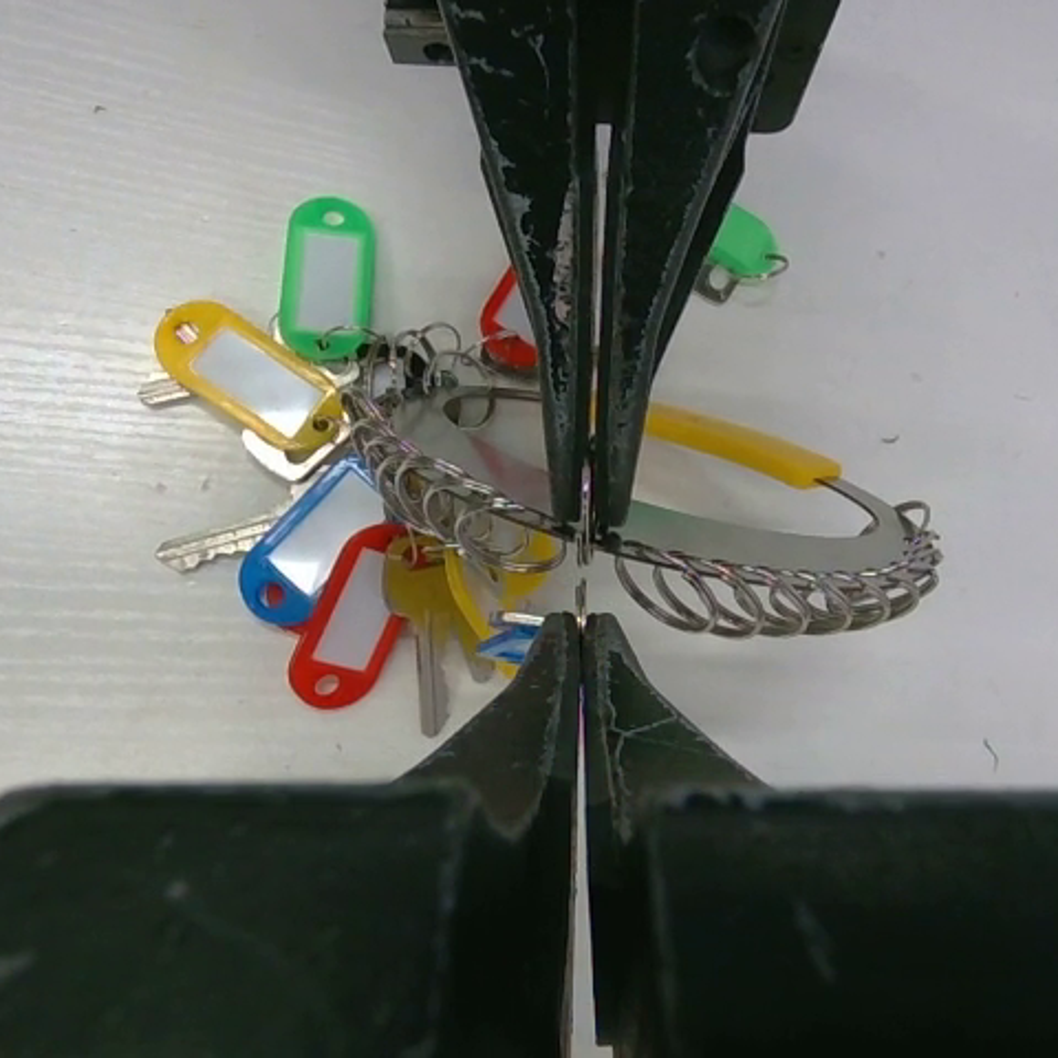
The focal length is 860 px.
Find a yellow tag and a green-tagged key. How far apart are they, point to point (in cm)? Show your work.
Yellow tag: at (210, 351), depth ~ 21.4 cm
Green-tagged key: at (327, 274), depth ~ 22.7 cm
Offset across the image ~ 3.4 cm
Depth offset = 22.7 - 21.4 = 1.3 cm
Distance = sqrt(offset across the image**2 + depth offset**2) = sqrt(3.4**2 + 1.3**2) = 3.6 cm
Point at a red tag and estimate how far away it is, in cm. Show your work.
Location: (353, 629)
Edges: (321, 598), (398, 637)
Size in pixels = sqrt((398 - 321)**2 + (637 - 598)**2) = 86 px
Actual size ~ 2.1 cm
Distance from the camera = focal length * actual size / size in pixels = 860 * 2.1 / 86 = 21.0 cm
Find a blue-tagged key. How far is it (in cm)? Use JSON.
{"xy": [283, 571], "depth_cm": 20.8}
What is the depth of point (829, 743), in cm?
25.4
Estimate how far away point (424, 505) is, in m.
0.174
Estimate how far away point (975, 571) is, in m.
0.280
